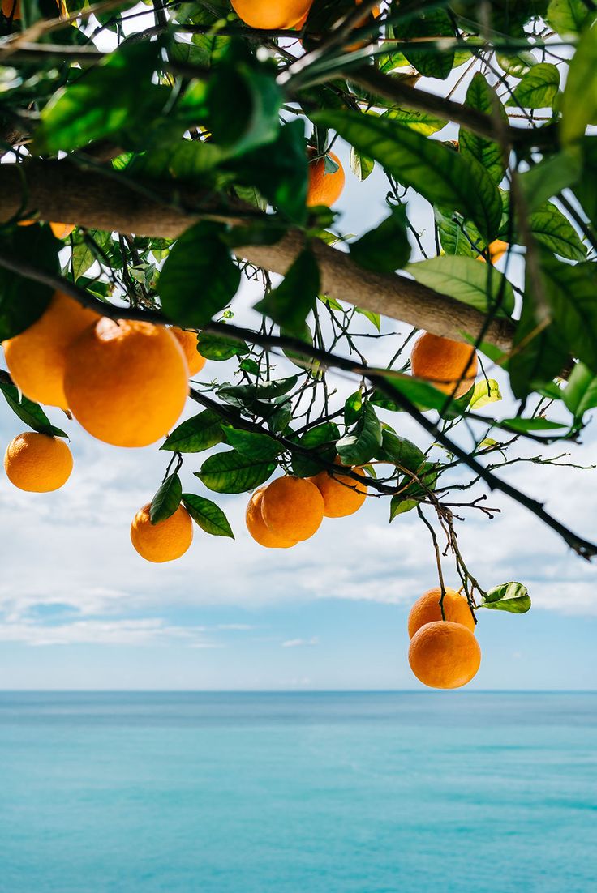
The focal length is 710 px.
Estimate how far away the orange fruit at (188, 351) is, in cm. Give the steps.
Edge pixels: (175, 326), (194, 376)
True size ≈ 5.7 cm
Size in pixels = √((194 - 175)² + (376 - 326)²) = 53 px
Distance = focal length · true size / size in pixels = 710 · 5.7 / 53 = 76.4 cm
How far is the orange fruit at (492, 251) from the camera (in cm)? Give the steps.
Edge pixels: (502, 241), (483, 261)
True size ≈ 2.4 cm
Size in pixels = √((502 - 483)² + (261 - 241)²) = 28 px
Distance = focal length · true size / size in pixels = 710 · 2.4 / 28 = 60.9 cm
